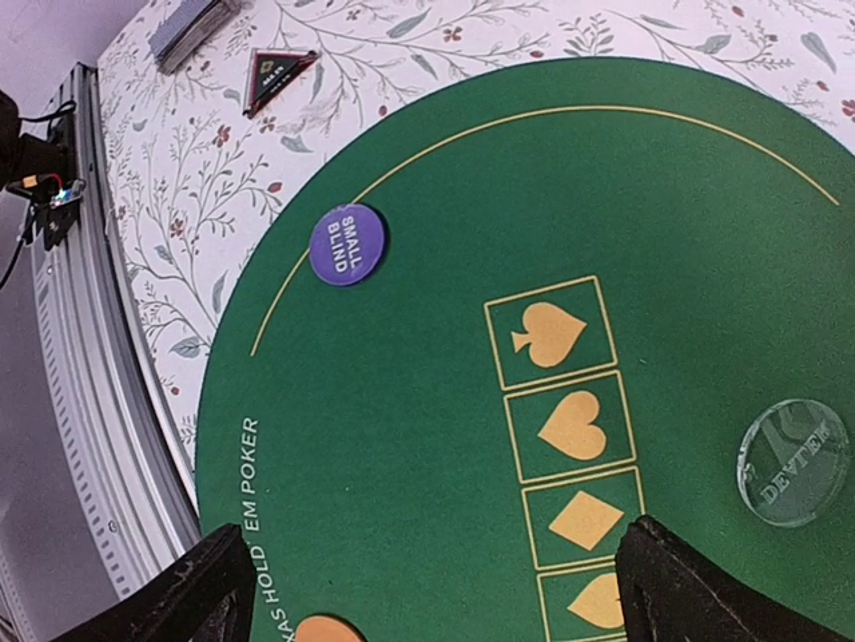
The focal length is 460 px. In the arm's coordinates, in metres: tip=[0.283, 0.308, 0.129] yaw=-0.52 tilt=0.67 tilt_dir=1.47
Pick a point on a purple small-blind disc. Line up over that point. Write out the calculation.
Purple small-blind disc: pixel (349, 240)
Where the gripper would land: (513, 468)
Error right in the picture ≈ -0.082 m
Error up in the picture ≈ 0.120 m
Picture right, in the arm's axes = (cos(yaw), sin(yaw)) = (cos(-0.52), sin(-0.52)) = (0.868, -0.497)
Picture up, in the arm's axes = (-sin(yaw), cos(yaw)) = (0.497, 0.868)
Move = error right × picture right + error up × picture up = -0.082 × (0.868, -0.497) + 0.120 × (0.497, 0.868) = (-0.012, 0.145) m
Goal = tip + move = (0.283, 0.308) + (-0.012, 0.145) = (0.271, 0.453) m
Distance to move = √((-0.012)² + 0.145²) = 0.145 m
Lined up to begin with (within 0.02 m)? 0.145 ≥ 0.02, so no
